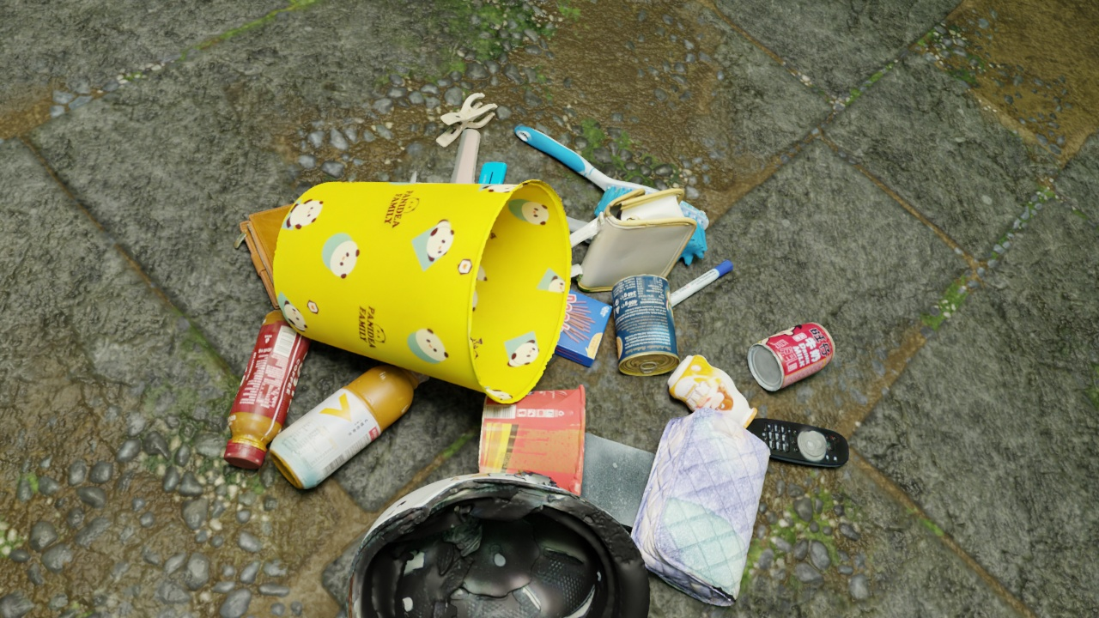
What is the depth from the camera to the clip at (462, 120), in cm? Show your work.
Edge pixels: (437, 143), (494, 103)
Physical span across the view ≈ 9.9 cm
Span in the image = √((494 − 437)² + (143 − 103)²) = 70 px
Focal length ≈ 790 px
Distance from the camera = focal length × physical span ÷ span in the image = 790 × 9.9 ÷ 70 = 111.7 cm
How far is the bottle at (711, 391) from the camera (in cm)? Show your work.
Edge pixels: (675, 367), (751, 421)
Physical span across the view ≈ 11.5 cm
Span in the image = √((751 − 675)² + (421 − 367)²) = 93 px
Distance from the camera = focal length × physical span ÷ span in the image = 790 × 11.5 ÷ 93 = 97.7 cm
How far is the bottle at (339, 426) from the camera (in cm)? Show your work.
Edge pixels: (282, 474), (411, 371)
Physical span across the view ≈ 18.2 cm
Span in the image = √((411 − 282)² + (474 − 371)²) = 165 px
Distance from the camera = focal length × physical span ÷ span in the image = 790 × 18.2 ÷ 165 = 87.1 cm
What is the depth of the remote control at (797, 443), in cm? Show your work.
Edge pixels: (746, 428), (848, 447)
Physical span across the view ≈ 13.0 cm
Span in the image = √((848 − 746)² + (447 − 428)²) = 104 px
Distance from the camera = focal length × physical span ÷ span in the image = 790 × 13.0 ÷ 104 = 98.8 cm
